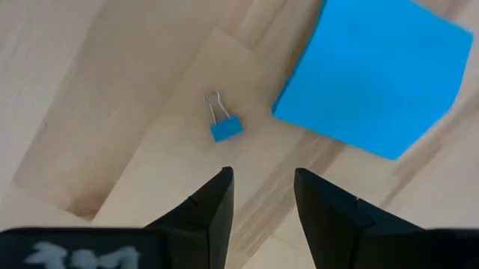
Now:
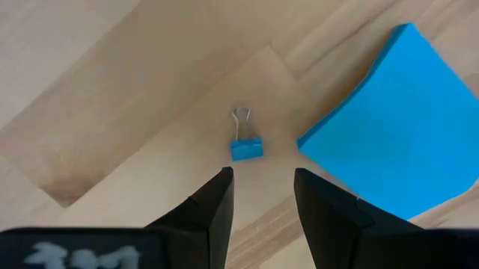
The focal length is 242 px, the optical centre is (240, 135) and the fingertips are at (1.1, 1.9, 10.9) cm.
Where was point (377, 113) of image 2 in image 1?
[334, 62]
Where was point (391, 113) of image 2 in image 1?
[348, 57]
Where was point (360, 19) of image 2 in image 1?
out of view
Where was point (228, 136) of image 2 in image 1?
[206, 120]
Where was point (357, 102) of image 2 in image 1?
[311, 56]
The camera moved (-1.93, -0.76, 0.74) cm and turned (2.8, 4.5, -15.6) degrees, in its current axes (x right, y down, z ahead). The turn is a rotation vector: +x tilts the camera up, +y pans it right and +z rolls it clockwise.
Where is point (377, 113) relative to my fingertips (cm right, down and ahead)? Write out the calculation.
Match in image 1: (334, 62)
Lens distortion: small
Corrected for the turn = (334, 62) rotated by (-2.8, -4.5, 15.6) degrees = (326, 101)
Disparity in x = 326 - 377 = -51 px
Pixels from centre = 326 - 240 = 86 px
Depth = (focal length · move right - pixels from centre · move ahead) / disparity = (242 · (-1.93) - 86 · 0.74) / (-51) = (-467.06 - 63.64) / (-51) = -530.7 / (-51) = 10.4 cm
Right of the camera = (x - centre x) · depth / focal length = (377 - 240) · 10.4 / 242 = 5.9 cm
Down from the camera = (y - centre y) · depth / focal length = (113 - 135) · 10.4 / 242 = -0.9 cm
From the fingertips = (right, down, depth) - fingertips = (5.9, -0.9, 10.4) - (1.1, 1.9, 10.9) = (4.8, -2.8, -0.5) cm
Between the fingers? no
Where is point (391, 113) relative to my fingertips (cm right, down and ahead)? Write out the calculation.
Match in image 1: (348, 57)
Lens distortion: small
Corrected for the turn = (348, 57) rotated by (-2.8, -4.5, 15.6) degrees = (340, 100)
Disparity in x = 340 - 391 = -51 px
Pixels from centre = 340 - 240 = 100 px
Depth = (focal length · move right - pixels from centre · move ahead) / disparity = (242 · (-1.93) - 100 · 0.74) / (-51) = (-467.06 - 74) / (-51) = -541.06 / (-51) = 10.6 cm
Right of the camera = (x - centre x) · depth / focal length = (391 - 240) · 10.6 / 242 = 6.6 cm
Down from the camera = (y - centre y) · depth / focal length = (113 - 135) · 10.6 / 242 = -1.0 cm
From the fingertips = (right, down, depth) - fingertips = (6.6, -1.0, 10.6) - (1.1, 1.9, 10.9) = (5.5, -2.9, -0.3) cm
Between the fingers? no
